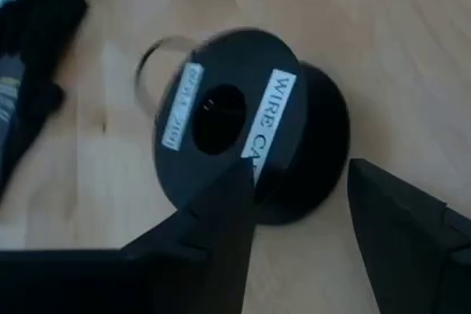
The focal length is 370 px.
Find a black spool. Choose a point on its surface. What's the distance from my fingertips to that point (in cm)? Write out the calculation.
Where the fingertips would meet: pixel (303, 173), depth ~ 10.9 cm
Black spool: pixel (244, 61), depth ~ 12.8 cm
Forward = object depth - fingertip depth = 12.8 - 10.9 = 1.9 cm
Right of the fingertips ~ -1.8 cm
Down from the fingertips ~ -3.5 cm
Distance = sqrt(forward**2 + right**2 + down**2) = sqrt(1.9**2 + (-1.8)**2 + (-3.5)**2) = 4.4 cm
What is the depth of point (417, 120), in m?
0.12
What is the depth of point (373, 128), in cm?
12.6
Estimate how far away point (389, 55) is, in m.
0.13
